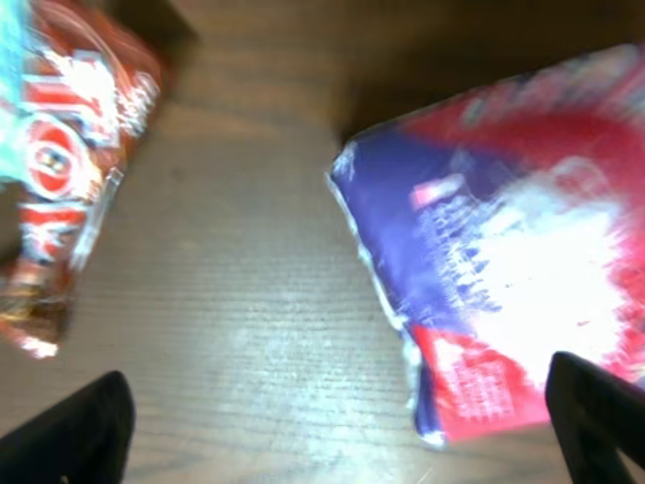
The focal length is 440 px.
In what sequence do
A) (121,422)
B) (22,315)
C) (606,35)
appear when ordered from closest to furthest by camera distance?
1. (121,422)
2. (606,35)
3. (22,315)

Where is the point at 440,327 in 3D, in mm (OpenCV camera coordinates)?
(44, 32, 164)

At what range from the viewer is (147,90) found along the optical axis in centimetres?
17.2

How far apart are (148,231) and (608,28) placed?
9.06 inches

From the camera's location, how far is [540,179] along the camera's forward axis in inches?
5.80

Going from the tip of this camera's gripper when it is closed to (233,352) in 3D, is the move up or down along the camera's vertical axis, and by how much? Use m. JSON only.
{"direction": "down", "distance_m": 0.025}

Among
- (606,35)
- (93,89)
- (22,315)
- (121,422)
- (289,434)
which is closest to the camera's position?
(121,422)

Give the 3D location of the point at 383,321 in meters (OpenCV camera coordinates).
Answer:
(0.031, 0.041, 0.222)

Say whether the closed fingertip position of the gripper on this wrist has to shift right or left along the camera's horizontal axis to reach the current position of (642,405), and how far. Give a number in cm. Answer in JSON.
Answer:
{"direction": "right", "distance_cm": 5.0}

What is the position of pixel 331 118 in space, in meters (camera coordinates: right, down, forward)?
(0.004, -0.057, 0.201)

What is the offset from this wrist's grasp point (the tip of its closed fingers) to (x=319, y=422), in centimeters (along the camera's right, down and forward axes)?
(-0.2, 6.5, 14.4)

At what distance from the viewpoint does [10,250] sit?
229 mm

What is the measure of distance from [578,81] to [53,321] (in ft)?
0.857

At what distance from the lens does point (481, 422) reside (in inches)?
6.80

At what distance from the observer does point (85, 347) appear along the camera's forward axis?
240 millimetres

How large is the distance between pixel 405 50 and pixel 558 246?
0.106 metres

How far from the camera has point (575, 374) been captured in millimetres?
84

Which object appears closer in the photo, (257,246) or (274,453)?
(257,246)

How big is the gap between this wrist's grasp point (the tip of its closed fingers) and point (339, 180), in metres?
0.090

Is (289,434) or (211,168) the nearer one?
(211,168)

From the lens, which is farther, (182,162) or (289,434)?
(289,434)

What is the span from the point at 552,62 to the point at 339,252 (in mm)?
128

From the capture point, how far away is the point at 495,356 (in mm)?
164

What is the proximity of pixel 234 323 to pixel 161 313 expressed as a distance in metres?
0.039

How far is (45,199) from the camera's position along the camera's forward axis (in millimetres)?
175

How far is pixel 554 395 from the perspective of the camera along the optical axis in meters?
0.092

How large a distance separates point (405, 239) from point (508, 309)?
46mm
